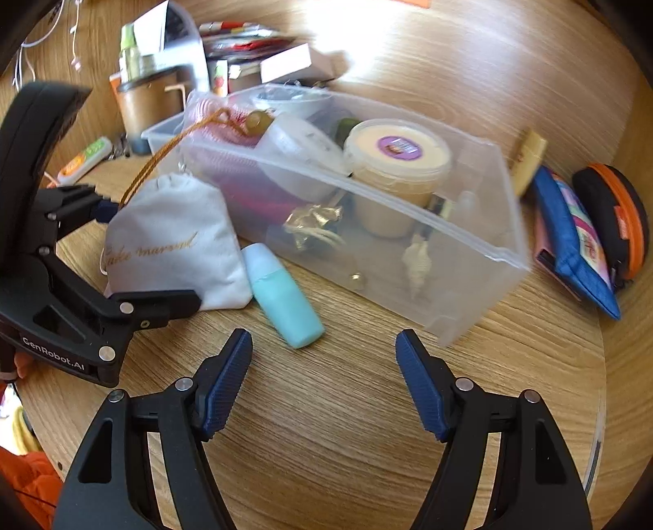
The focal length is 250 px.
**Question:** Check whether the width of the mint-blue tube @ (280,297) is under 9.6 mm. Answer in JSON.
**Answer:** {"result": false}

**Question:** The mint-blue tube @ (280,297) is how far from the camera in mm? Answer in JSON.
**Answer:** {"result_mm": 133}

